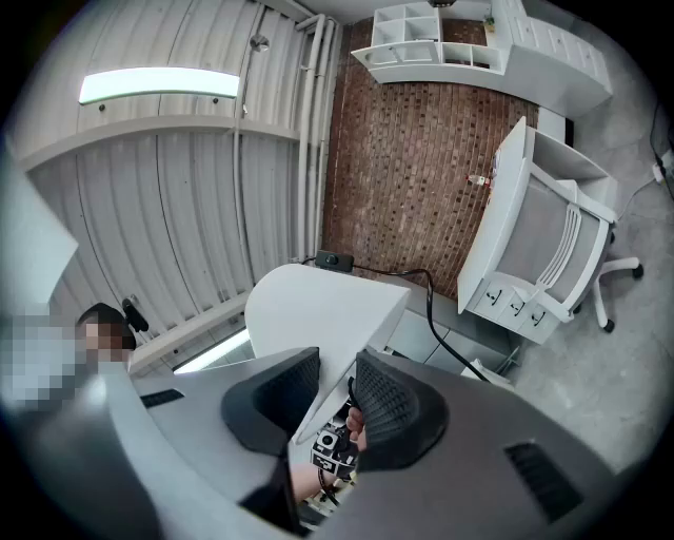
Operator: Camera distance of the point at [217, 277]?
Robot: Somewhere near 1.53 m.
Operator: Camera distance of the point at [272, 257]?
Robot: Somewhere near 2.09 m.
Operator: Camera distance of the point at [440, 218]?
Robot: Somewhere near 1.31 m.
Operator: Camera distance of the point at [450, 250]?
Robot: Somewhere near 1.35 m.
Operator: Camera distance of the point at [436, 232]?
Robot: Somewhere near 1.37 m.
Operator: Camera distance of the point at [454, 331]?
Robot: Somewhere near 1.02 m.
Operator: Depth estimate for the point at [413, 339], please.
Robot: It's 1.25 m away.
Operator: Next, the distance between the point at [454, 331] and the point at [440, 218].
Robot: About 1.00 m.
